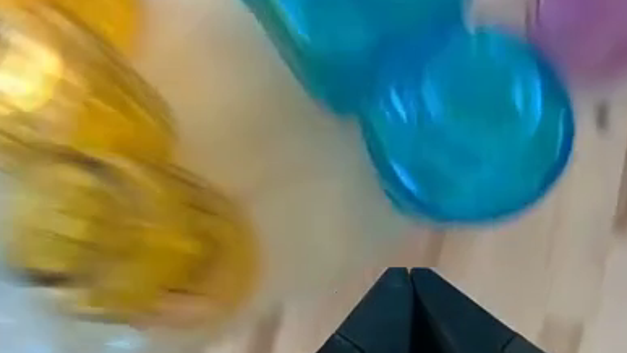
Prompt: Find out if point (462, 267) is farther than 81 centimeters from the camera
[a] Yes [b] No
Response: b

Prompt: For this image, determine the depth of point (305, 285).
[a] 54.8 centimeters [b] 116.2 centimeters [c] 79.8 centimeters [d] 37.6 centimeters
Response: d

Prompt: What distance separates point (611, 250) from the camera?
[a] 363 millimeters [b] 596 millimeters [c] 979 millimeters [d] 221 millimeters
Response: a

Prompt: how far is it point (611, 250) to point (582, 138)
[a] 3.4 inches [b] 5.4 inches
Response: a

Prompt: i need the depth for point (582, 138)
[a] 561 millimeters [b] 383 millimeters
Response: b

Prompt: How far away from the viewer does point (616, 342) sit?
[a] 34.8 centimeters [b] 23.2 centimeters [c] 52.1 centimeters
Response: a

